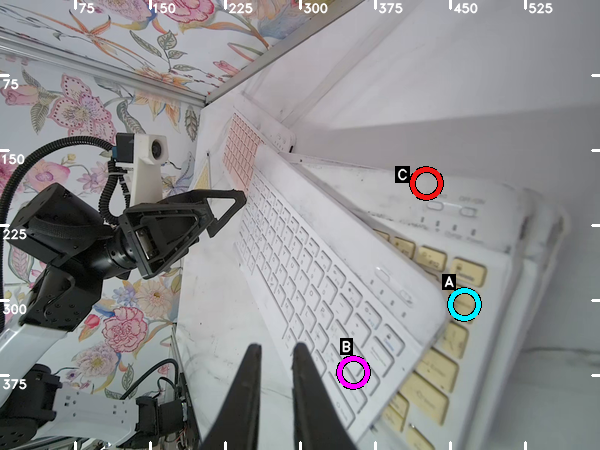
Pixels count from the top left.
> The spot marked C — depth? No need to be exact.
about 14 centimeters
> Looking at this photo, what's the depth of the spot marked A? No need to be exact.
about 12 centimeters
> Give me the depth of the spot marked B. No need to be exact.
about 17 centimeters
